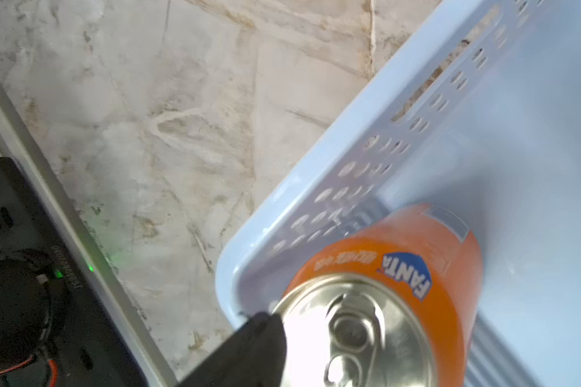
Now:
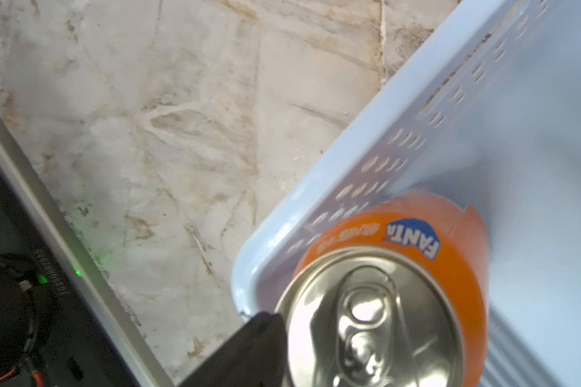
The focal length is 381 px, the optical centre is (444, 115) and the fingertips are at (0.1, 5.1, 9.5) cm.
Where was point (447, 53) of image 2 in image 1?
[420, 58]
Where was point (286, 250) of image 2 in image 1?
[269, 249]
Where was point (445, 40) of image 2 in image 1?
[419, 46]
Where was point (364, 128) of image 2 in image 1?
[340, 133]
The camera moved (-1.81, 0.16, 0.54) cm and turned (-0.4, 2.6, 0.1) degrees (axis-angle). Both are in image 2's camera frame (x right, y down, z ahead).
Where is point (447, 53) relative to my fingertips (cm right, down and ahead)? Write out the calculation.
In image 1: (420, 58)
Lens distortion: small
Without the rotation = (420, 58) rotated by (0.4, -2.6, -0.1) degrees = (402, 55)
Disparity in x = 402 - 447 = -45 px
Pixels from centre = 402 - 444 = -42 px
Depth = (focal length × move right - pixels from centre × move ahead) / disparity = (381 × (-1.81) - (-42) × 0.54) / (-45) = (-689.61 - (-22.68)) / (-45) = -666.93 / (-45) = 14.8 cm
Right of the camera ≈ 0.1 cm
Down from the camera ≈ -2.2 cm
Offset = (right, down, depth) - fingertips = (0.1, -2.2, 14.8) - (0.1, 5.1, 9.5) = (0.0, -7.3, 5.3) cm
Between the fingers? no
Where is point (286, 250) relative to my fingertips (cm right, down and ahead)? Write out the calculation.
In image 1: (269, 249)
Lens distortion: small
Without the rotation = (269, 249) rotated by (0.4, -2.6, -0.1) degrees = (248, 249)
Disparity in x = 248 - 286 = -38 px
Pixels from centre = 248 - 444 = -196 px
Depth = (focal length × move right - pixels from centre × move ahead) / disparity = (381 × (-1.81) - (-196) × 0.54) / (-38) = (-689.61 - (-105.84)) / (-38) = -583.77 / (-38) = 15.4 cm
Right of the camera ≈ -6.4 cm
Down from the camera ≈ 5.1 cm
Offset = (right, down, depth) - fingertips = (-6.4, 5.1, 15.4) - (0.1, 5.1, 9.5) = (-6.5, 0.0, 5.9) cm
Between the fingers? no
